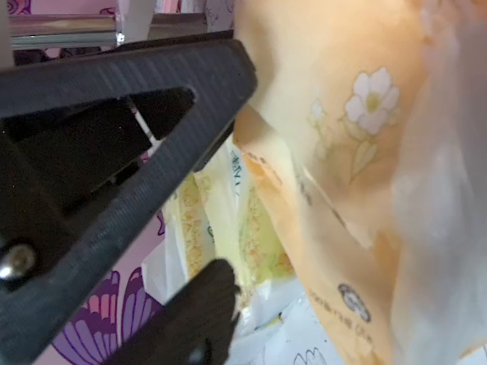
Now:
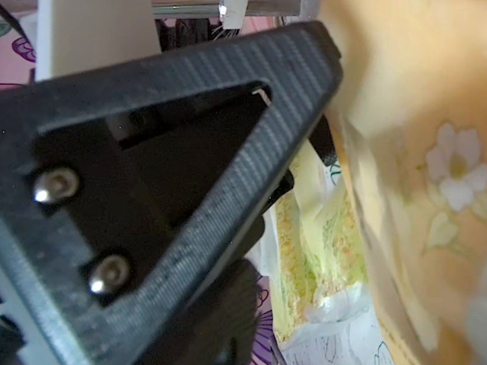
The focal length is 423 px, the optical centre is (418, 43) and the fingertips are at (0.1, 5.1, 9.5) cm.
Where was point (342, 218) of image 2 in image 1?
[248, 223]
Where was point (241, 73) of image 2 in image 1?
[167, 79]
